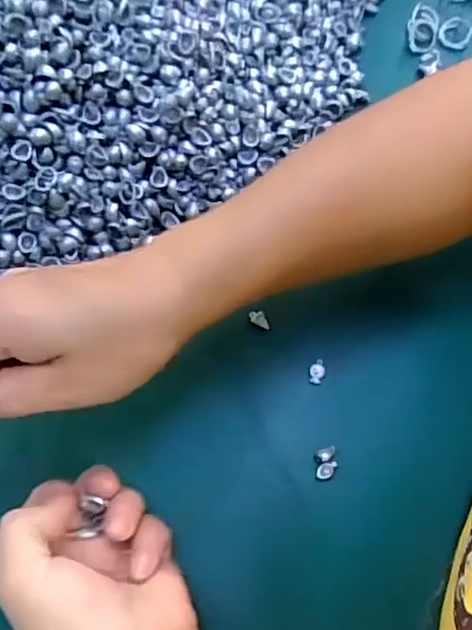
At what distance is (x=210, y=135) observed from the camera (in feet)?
1.297

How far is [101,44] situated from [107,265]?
0.170m

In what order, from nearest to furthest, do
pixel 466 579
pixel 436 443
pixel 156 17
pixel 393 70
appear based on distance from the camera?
pixel 466 579, pixel 436 443, pixel 156 17, pixel 393 70

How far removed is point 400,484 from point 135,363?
6.71 inches

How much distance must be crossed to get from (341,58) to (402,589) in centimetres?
33.7

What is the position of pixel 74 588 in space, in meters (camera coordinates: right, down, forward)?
(-0.065, 0.110, 0.240)

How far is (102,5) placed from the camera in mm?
384

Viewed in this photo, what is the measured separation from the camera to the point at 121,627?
238 mm

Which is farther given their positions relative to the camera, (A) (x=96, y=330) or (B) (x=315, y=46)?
(B) (x=315, y=46)

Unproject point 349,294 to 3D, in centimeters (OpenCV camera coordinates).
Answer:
(6.8, -1.1, 37.2)

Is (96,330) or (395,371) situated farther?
(395,371)

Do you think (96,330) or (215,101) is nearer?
(96,330)

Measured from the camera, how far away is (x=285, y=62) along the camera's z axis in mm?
418

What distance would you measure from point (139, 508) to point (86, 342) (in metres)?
0.084

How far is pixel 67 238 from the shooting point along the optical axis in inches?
14.56

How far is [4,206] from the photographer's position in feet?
1.207

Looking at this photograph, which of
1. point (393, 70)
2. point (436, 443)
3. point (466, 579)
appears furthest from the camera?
point (393, 70)

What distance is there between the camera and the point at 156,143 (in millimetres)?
385

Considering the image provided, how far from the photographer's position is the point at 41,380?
25.9 centimetres

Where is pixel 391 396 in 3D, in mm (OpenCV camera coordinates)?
(92, 48, 361)

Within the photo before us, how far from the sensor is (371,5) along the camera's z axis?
456 mm

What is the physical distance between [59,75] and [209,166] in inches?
3.79

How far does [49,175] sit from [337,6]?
23.0 centimetres
